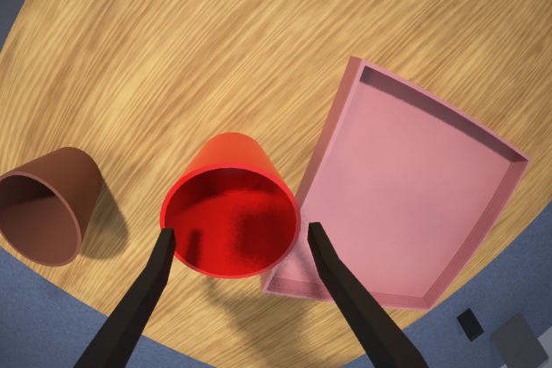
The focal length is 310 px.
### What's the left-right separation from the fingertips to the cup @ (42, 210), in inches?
7.3 in to the left, roughly.

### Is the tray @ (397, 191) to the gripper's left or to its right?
Right!

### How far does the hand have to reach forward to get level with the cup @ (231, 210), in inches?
Roughly 3.6 in.

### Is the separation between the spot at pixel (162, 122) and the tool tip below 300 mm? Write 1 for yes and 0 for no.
1

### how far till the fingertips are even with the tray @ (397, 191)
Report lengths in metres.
Around 0.113 m to go.

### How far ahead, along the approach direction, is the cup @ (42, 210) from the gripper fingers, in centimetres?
Around 8.8 cm forward.

